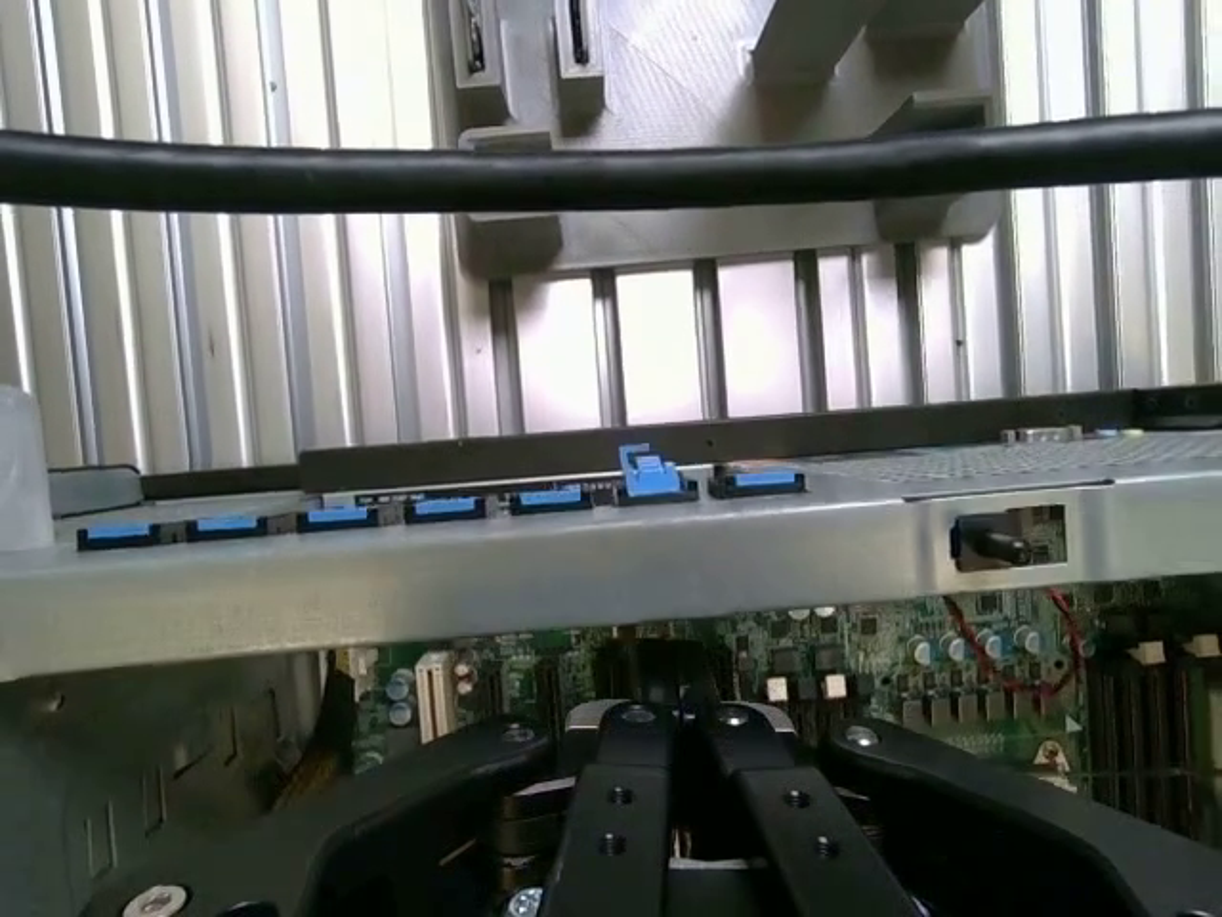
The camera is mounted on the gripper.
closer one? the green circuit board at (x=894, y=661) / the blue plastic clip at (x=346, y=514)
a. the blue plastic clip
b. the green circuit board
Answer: a
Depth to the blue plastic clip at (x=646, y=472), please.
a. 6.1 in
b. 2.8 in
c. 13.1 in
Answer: a
